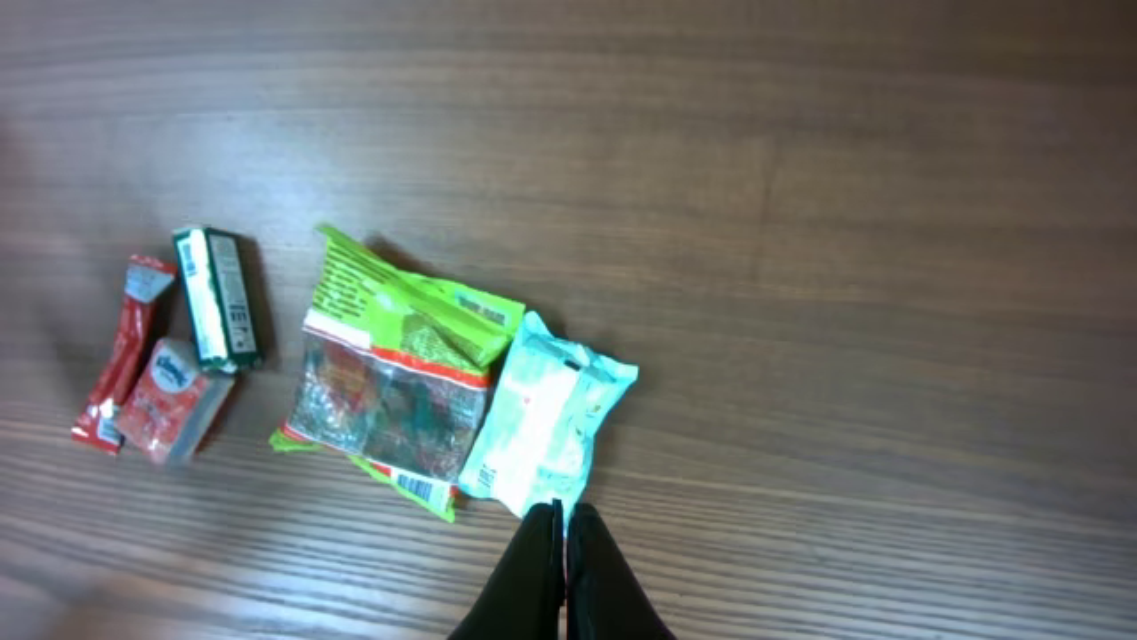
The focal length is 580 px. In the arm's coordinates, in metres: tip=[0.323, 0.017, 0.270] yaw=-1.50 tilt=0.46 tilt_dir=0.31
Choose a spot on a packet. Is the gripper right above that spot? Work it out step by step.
Packet: pixel (562, 384)
Where the gripper would land: (613, 384)
Offset right in the image ≈ -0.030 m
Offset up in the image ≈ -0.001 m
Image right, in the arm's axes = (cos(yaw), sin(yaw)) = (cos(-1.50), sin(-1.50)) = (0.071, -0.997)
Image up, in the arm's axes = (-sin(yaw), cos(yaw)) = (0.997, 0.071)
Move = offset right × image right + offset up × image up = -0.030 × (0.071, -0.997) + (-0.001) × (0.997, 0.071) = (-0.003, 0.030) m
Goal = tip + move = (0.323, 0.017) + (-0.003, 0.030) = (0.320, 0.047) m
Length of the move = √((-0.003)² + 0.030²) = 0.030 m
Lined up (within 0.02 m)? 0.030 ≥ 0.02, so no
